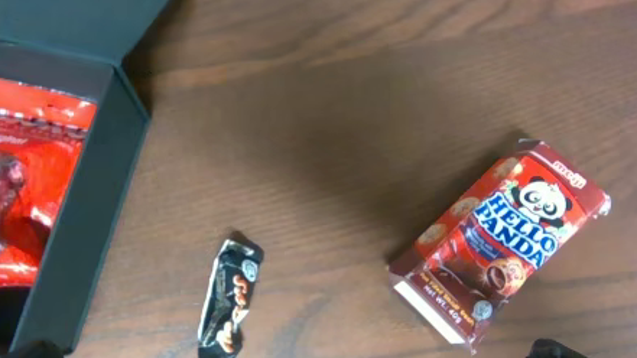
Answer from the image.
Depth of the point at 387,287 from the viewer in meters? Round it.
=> 0.34
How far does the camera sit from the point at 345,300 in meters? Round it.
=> 0.33
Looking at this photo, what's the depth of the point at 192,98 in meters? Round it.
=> 0.37
